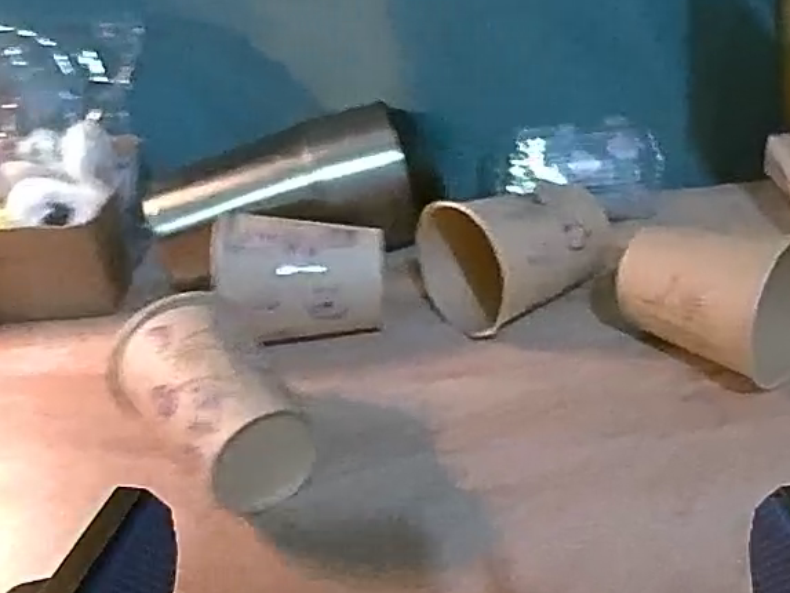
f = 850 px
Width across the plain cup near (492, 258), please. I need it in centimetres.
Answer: 5.9cm
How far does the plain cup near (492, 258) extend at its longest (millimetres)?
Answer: 99mm
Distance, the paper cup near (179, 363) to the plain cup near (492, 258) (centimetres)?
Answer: 17.2cm
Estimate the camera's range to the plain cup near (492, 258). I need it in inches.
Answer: 17.1in
